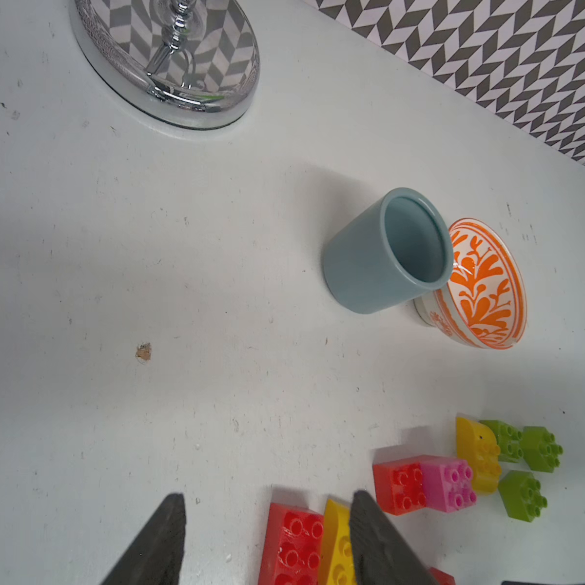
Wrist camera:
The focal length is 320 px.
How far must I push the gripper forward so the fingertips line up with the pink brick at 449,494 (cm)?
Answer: 10.3
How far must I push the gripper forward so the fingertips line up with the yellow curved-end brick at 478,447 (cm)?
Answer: 15.7
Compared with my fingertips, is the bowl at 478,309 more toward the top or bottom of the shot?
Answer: top
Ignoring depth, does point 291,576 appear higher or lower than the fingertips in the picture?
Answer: lower
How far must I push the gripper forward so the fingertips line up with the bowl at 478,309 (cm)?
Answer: 24.2
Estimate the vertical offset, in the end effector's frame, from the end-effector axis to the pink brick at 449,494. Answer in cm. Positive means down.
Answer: 13.9
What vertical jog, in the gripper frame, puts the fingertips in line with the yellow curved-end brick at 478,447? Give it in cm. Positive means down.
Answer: 15.1
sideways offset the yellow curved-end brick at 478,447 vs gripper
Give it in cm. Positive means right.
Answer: 20.8
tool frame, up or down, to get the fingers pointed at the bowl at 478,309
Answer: down
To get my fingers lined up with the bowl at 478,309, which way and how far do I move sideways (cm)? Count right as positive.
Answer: 23.2
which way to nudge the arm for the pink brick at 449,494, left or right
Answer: right
